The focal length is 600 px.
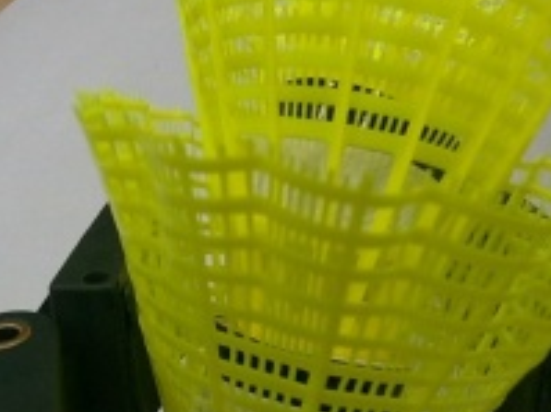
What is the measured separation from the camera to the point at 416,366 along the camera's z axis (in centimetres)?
6.0

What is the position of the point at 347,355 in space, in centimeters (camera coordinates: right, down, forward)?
(0.7, 1.5, 6.0)

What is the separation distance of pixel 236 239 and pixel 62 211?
0.685 feet

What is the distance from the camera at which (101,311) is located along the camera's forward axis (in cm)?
8.0

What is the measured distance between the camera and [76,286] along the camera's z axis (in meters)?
0.080

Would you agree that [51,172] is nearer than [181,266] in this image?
No

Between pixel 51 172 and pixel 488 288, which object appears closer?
pixel 488 288

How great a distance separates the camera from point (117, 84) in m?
0.309

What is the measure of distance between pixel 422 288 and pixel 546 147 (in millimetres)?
165

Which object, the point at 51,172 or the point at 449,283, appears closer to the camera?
the point at 449,283

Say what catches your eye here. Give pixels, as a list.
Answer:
- outer mesh skirt (353,324)

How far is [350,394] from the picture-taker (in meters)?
0.061

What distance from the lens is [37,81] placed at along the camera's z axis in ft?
1.100

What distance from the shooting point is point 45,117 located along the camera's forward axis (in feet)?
0.999

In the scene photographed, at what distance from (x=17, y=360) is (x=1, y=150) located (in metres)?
0.249

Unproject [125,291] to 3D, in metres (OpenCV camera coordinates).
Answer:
(-0.021, 0.012, 0.083)

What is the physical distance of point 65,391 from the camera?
0.230 feet
